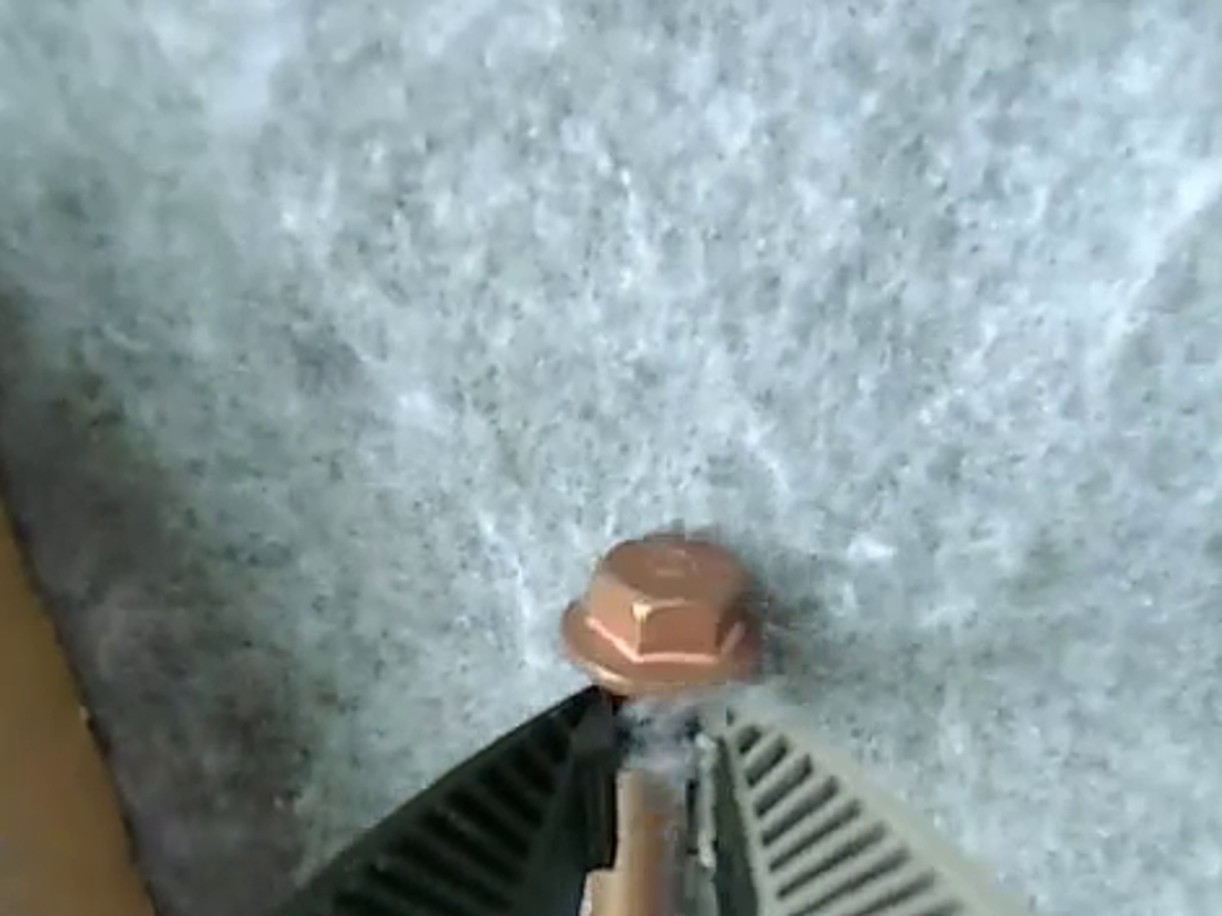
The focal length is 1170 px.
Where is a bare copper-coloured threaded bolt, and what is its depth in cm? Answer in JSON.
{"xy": [629, 891], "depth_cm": 12.8}
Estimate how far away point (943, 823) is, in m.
0.134
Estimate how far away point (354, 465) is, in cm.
12.4
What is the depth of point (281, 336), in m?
0.119
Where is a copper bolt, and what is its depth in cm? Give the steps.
Position in the image: (660, 624)
Edges: (564, 630), (746, 600)
Size in the image = √((746 - 564)² + (630 - 600)²) = 184 px
Physical size ≈ 1.9 cm
Depth = focal length · physical size / size in the image = 1170 · 1.9 / 184 = 12.1 cm
